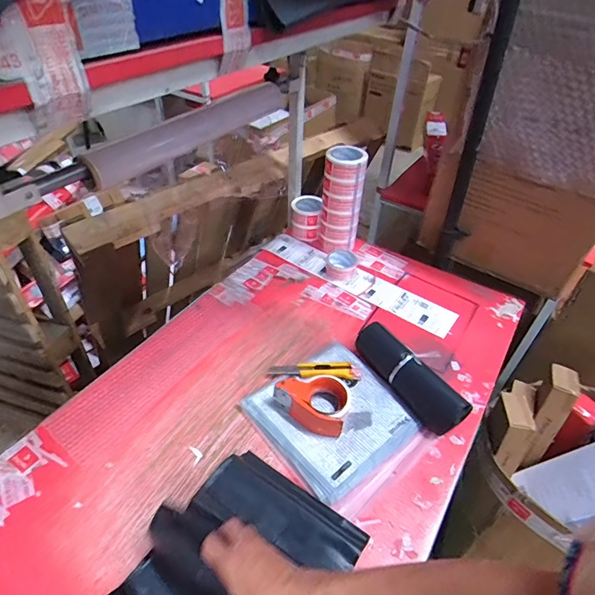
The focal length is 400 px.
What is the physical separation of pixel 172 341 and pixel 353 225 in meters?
0.588

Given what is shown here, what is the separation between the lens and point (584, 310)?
1.349 metres

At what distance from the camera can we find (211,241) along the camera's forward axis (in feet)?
4.621

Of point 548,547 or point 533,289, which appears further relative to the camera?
point 533,289

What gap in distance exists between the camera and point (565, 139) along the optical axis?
0.876 m

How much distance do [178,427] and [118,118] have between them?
7.819 feet

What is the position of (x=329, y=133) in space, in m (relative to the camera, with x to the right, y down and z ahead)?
(0.103, -0.527, 1.304)

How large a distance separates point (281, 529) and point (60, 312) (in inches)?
42.46

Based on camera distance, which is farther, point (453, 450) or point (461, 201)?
point (461, 201)

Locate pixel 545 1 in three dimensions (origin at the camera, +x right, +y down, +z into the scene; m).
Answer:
(0.436, -0.522, 0.713)

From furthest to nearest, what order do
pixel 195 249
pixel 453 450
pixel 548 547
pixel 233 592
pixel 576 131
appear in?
pixel 195 249, pixel 548 547, pixel 576 131, pixel 453 450, pixel 233 592

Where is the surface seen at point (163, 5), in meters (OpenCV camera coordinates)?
(-0.134, -0.292, 0.404)

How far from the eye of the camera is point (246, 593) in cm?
45.7

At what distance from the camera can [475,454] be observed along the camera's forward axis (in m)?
1.027

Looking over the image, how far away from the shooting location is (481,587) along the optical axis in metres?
0.358

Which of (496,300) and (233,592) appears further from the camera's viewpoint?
(496,300)

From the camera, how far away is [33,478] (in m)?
0.703

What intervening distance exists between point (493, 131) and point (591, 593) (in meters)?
0.906

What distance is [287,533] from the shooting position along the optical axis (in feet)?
2.016

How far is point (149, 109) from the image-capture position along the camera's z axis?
255.6cm

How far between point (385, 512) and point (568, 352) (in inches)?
45.12

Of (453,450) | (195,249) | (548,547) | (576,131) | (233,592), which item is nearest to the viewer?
(233,592)

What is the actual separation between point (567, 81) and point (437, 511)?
0.864 meters
